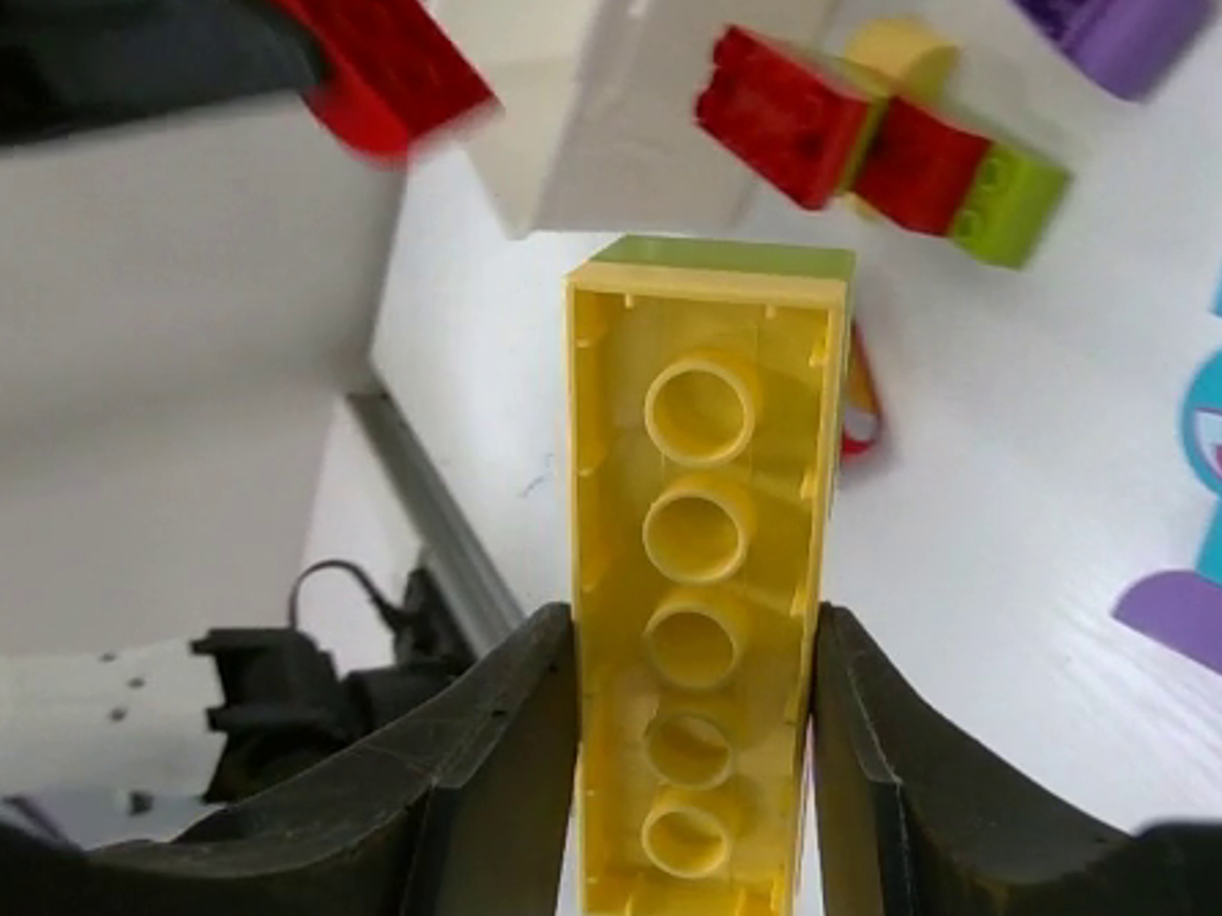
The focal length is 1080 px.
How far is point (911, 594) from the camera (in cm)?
36.1
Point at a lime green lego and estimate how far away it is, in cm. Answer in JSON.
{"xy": [1015, 198], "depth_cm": 30.6}
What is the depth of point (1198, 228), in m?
0.28
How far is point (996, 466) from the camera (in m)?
0.33
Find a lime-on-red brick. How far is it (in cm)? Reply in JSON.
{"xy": [772, 105], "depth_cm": 29.7}
